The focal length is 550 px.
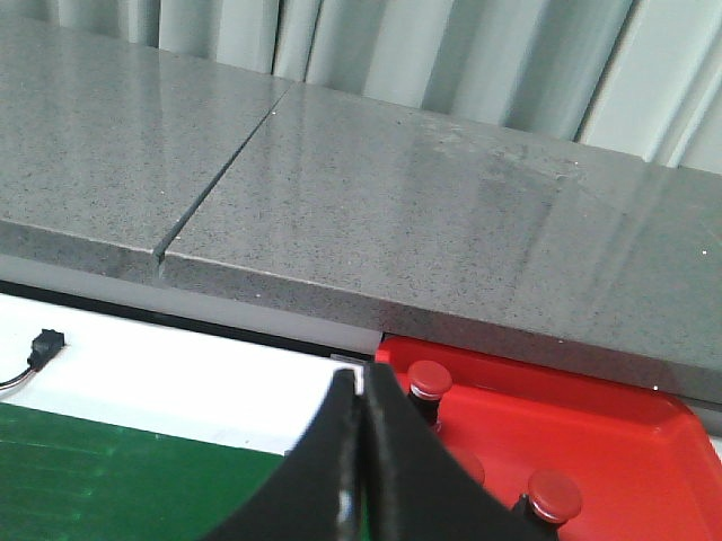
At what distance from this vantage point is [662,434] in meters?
0.571

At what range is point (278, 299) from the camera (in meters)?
0.532

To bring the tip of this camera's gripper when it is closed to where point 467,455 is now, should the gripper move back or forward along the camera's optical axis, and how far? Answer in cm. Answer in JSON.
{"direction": "forward", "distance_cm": 29.0}

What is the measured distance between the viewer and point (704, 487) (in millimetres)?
504

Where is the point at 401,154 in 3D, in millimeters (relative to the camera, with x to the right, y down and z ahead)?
(66, -157, 851)

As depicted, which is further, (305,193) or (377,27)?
(377,27)

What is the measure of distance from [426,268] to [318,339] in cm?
13.6

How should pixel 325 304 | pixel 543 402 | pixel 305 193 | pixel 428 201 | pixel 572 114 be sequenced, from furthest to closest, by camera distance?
pixel 572 114 → pixel 428 201 → pixel 305 193 → pixel 543 402 → pixel 325 304

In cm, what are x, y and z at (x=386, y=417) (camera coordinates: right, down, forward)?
(0.5, 2.6, 9.0)

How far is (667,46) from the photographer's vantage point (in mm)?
967

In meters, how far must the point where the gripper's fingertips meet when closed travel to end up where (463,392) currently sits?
0.477

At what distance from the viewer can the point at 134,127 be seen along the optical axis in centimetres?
73.2

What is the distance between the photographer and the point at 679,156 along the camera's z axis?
1.052 meters

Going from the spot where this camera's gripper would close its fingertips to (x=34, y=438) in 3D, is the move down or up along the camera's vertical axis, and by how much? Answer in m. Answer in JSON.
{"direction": "down", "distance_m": 0.085}

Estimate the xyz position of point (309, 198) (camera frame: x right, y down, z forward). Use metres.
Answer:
(-0.058, -0.070, 0.667)

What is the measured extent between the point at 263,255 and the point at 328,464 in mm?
475

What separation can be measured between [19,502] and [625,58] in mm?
1067

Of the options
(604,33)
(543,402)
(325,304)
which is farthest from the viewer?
(604,33)

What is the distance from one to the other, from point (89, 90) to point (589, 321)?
28.96 inches

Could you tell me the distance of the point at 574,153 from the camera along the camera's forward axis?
102.9cm

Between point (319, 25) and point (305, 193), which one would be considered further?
point (319, 25)

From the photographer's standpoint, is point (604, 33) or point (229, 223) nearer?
point (229, 223)

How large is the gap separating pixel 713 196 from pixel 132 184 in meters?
0.932

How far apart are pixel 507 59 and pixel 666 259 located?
50.8 centimetres

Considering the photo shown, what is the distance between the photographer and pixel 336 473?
0.245 feet

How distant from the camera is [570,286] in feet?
2.019

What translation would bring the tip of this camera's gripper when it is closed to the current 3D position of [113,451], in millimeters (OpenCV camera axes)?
(-162, 94, 248)
